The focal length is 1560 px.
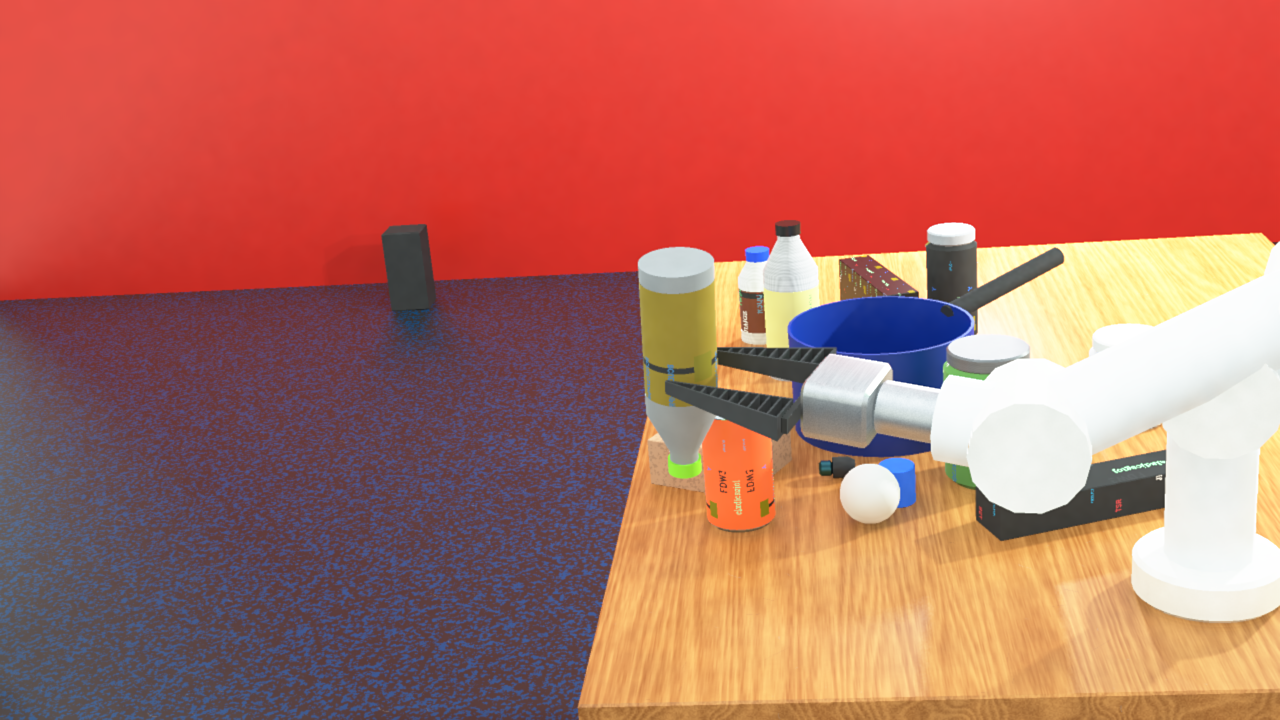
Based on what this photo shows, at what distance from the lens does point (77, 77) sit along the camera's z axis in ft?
15.19

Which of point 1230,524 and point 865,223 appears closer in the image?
point 1230,524

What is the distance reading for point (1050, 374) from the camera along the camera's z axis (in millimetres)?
1239

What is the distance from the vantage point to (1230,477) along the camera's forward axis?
124.4 centimetres

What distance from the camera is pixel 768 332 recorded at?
187.5cm

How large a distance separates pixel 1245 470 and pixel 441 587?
1.78 meters

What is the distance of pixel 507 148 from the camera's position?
14.908 feet

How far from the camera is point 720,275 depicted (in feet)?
7.64

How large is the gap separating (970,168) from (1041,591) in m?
3.21

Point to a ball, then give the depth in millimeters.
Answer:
(870, 493), 1458 millimeters

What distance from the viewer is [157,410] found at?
380.3 centimetres

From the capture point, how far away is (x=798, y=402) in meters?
1.29

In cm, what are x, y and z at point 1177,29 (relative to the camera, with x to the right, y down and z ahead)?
(144.8, -89.0, 420.9)

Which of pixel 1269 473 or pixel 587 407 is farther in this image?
pixel 587 407

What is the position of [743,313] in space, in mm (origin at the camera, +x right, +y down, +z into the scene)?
(133, -60, 2013)

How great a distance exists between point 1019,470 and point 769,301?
690 mm

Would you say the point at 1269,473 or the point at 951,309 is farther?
the point at 951,309

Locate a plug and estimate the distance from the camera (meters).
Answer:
(836, 466), 1.584 meters

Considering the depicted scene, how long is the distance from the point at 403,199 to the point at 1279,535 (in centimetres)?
353.5
